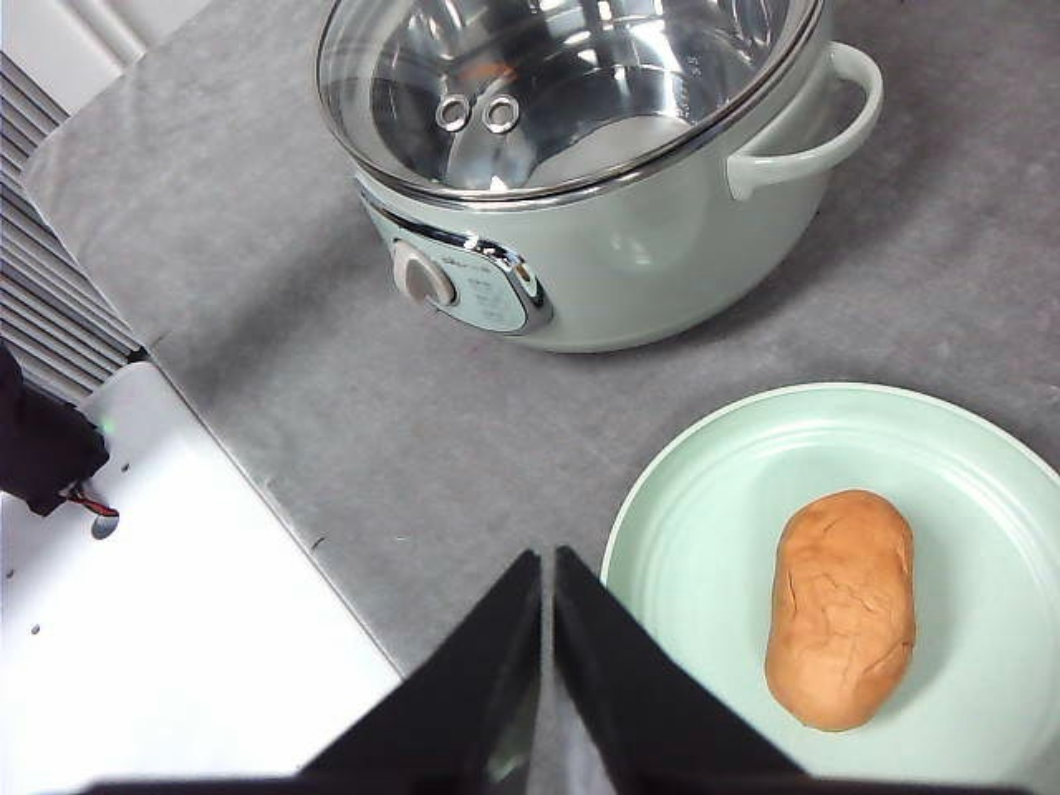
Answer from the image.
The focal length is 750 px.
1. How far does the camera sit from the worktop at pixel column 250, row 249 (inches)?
21.6in.
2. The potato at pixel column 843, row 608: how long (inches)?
3.5in.
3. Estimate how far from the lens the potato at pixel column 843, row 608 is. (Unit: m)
0.274m.
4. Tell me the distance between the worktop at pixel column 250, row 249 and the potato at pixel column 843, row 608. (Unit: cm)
46.3cm.
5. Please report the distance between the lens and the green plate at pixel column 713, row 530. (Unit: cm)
34.9cm.
